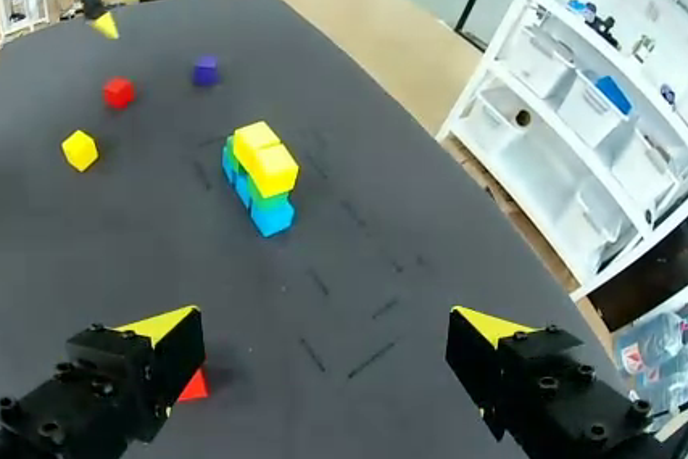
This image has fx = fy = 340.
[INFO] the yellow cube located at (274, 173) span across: 4 centimeters.
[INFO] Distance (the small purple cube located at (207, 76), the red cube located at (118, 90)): 13 centimeters.
